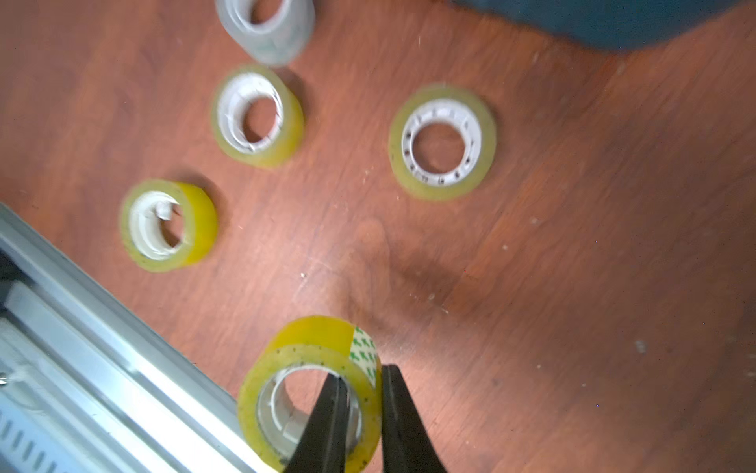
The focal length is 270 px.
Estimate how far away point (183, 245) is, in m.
0.144
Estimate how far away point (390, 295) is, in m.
0.144
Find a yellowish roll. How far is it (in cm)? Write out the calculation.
Pixel: (151, 201)
Opposite edges: (169, 181), (169, 270)
Span in the image = 270 - 181 = 89 px
Real span ~ 4.6 cm
Depth = focal length * real span / span in the image = 270 * 4.6 / 89 = 14.0 cm
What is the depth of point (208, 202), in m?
0.154
